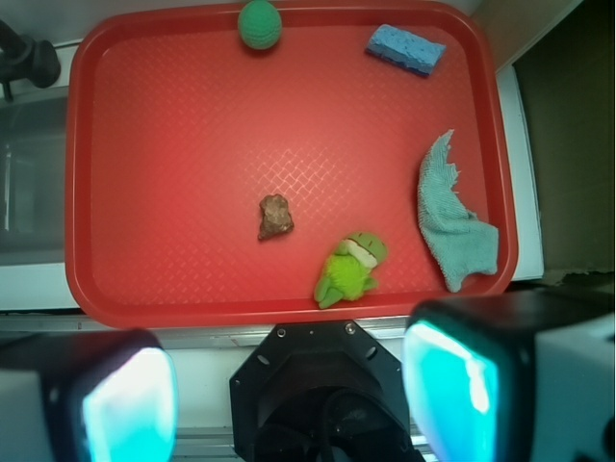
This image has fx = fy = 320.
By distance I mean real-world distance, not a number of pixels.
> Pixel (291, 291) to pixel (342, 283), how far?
distance from pixel (291, 291) to pixel (342, 283) is roughly 5.0 cm
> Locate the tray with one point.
(172, 143)
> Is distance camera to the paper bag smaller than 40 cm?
I don't see any paper bag in this image.
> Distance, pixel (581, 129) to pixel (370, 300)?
Straight-line distance, pixel (581, 129) to pixel (370, 300): 22.9 cm.
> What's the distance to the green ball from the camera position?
The range from the camera to the green ball is 27.6 cm.
